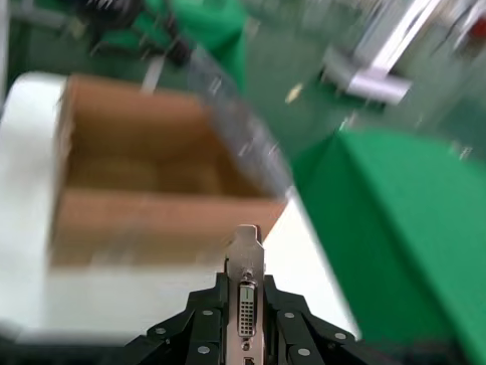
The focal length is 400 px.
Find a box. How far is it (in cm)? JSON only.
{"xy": [151, 212], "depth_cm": 50.1}
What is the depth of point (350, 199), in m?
1.11
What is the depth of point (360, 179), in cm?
109.1
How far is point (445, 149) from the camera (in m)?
1.42
